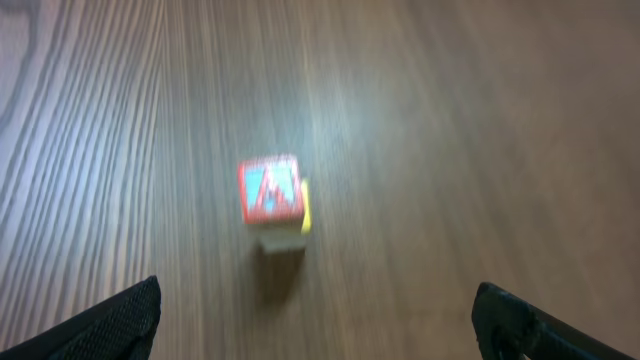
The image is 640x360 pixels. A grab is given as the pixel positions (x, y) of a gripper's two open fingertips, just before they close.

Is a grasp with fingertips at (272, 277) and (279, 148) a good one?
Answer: Yes

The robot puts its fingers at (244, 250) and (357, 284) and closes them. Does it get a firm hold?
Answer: No

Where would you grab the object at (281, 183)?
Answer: [[225, 215], [324, 199]]

